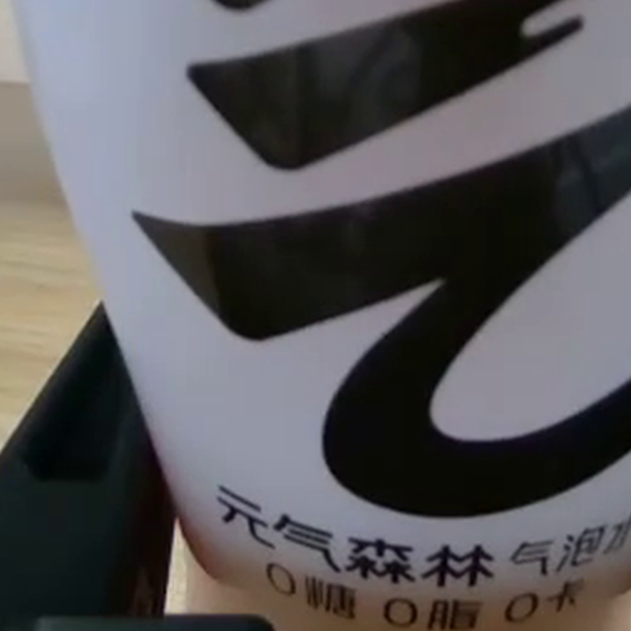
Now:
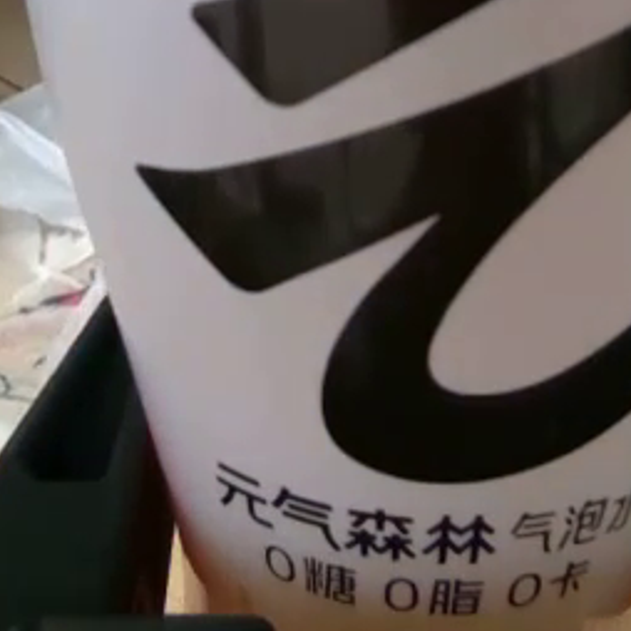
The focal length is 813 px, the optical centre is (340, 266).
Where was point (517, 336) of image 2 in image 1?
moved
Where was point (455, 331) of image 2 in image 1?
moved
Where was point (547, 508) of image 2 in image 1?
moved
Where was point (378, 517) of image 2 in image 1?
moved
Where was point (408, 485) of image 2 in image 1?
moved
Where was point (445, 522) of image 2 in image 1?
moved
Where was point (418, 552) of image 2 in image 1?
moved
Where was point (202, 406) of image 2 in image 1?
moved
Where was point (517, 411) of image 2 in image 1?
on the gripper
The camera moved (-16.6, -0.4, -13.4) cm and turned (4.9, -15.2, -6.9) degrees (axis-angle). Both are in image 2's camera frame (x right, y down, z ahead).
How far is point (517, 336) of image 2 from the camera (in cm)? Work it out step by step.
Match in image 1: it moved, so can't triangulate
Estimated depth ≈ 5.9 cm
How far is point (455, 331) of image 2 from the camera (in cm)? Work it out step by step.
Match in image 1: it moved, so can't triangulate
Estimated depth ≈ 5.9 cm
